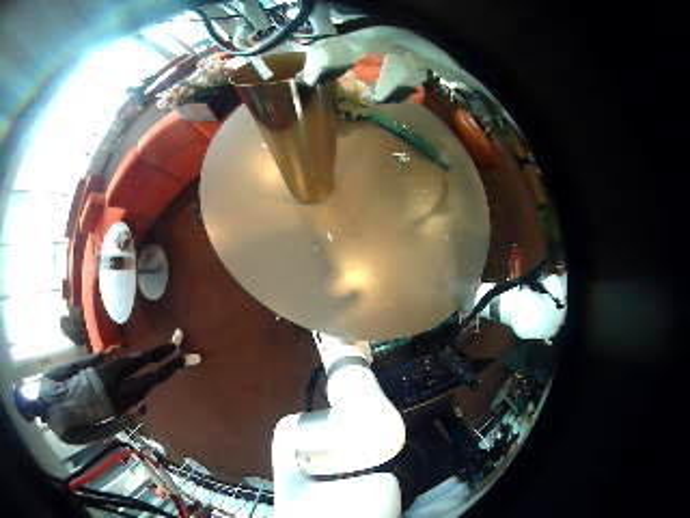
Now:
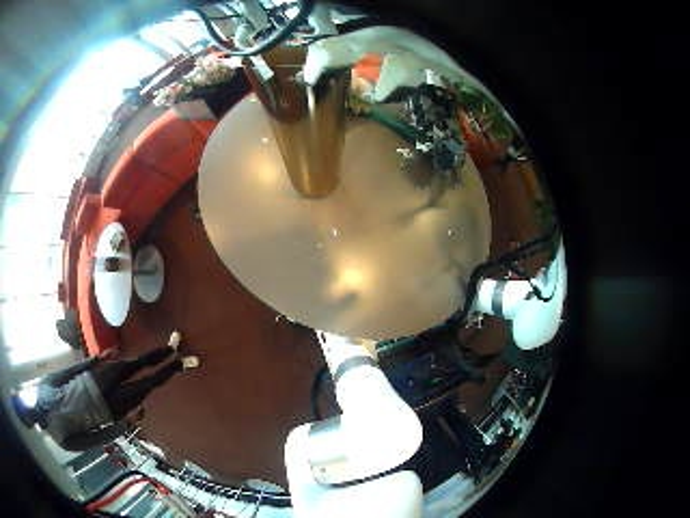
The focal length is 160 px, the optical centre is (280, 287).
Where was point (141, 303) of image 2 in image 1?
[145, 301]
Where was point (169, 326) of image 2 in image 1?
[172, 324]
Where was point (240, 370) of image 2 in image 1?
[241, 368]
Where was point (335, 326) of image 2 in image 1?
[332, 327]
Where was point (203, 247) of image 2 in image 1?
[206, 246]
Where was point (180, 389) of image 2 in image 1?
[181, 386]
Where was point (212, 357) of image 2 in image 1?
[214, 355]
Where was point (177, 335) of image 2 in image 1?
[180, 333]
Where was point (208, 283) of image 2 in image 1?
[210, 283]
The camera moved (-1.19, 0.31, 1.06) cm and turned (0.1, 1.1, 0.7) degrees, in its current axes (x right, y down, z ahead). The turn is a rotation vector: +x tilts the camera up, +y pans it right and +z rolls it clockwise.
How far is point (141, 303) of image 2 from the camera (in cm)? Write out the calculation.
Match in image 1: (145, 301)
Lens distortion: too large to triangulate
Depth by eye ≈ 148.9 cm
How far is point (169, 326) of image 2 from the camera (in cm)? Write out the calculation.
Match in image 1: (172, 324)
Lens distortion: too large to triangulate
Depth by eye ≈ 139.4 cm
